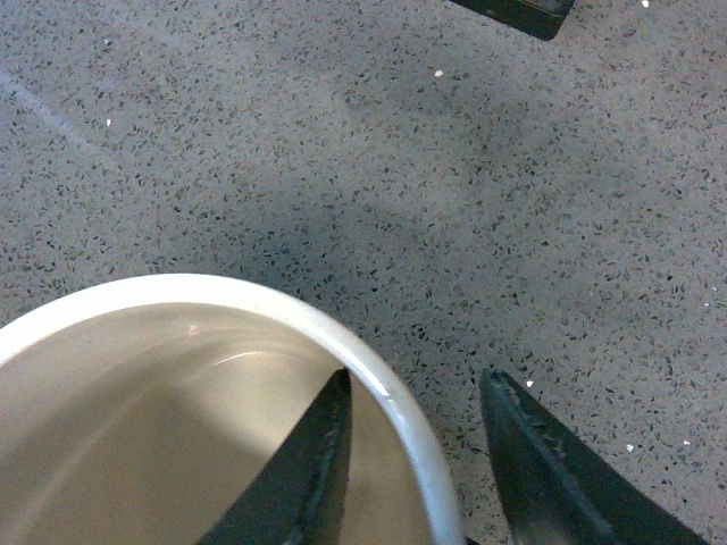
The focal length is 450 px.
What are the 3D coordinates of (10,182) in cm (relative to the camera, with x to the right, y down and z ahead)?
(-14.4, -3.9, 18.2)

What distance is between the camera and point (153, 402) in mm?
133

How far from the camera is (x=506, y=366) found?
164mm

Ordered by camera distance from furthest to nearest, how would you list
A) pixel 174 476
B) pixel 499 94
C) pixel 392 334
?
pixel 499 94, pixel 392 334, pixel 174 476

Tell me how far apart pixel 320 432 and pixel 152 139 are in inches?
6.27

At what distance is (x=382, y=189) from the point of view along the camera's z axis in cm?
18.0

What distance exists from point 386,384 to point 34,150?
0.189 m

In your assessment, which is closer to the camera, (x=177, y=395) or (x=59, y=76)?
(x=177, y=395)

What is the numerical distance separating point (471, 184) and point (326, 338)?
0.120m

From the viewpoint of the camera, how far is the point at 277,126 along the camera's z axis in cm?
18.7

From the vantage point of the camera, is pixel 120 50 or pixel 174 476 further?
pixel 120 50

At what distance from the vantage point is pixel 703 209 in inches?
6.98

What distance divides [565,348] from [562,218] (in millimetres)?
51

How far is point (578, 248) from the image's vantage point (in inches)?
6.84

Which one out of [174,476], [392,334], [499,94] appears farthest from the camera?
[499,94]

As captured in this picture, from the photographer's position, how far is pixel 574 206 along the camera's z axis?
178 mm

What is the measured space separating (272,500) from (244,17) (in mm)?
205

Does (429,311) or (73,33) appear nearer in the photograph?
(429,311)

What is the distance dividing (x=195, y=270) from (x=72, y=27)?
0.130 meters

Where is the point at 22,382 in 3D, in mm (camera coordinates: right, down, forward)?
(-67, 21, 88)

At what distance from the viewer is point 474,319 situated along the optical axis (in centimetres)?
16.8

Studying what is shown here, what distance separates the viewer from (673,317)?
16.7cm

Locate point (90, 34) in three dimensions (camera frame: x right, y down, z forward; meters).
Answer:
(-0.121, -0.108, 0.199)
